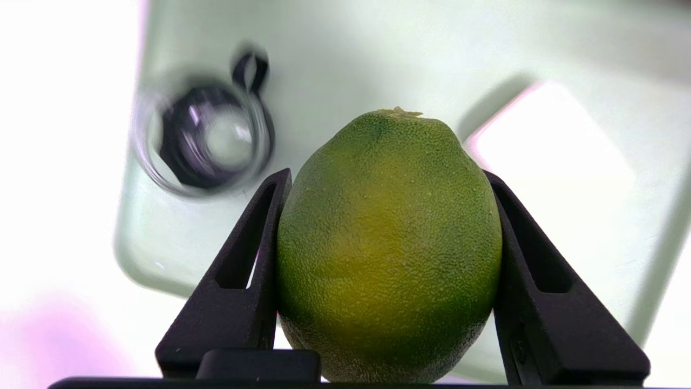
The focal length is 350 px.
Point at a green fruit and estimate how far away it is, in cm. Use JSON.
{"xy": [387, 266], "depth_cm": 7.9}
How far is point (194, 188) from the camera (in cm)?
23.2
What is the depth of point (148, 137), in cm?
25.9
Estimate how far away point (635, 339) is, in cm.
24.3
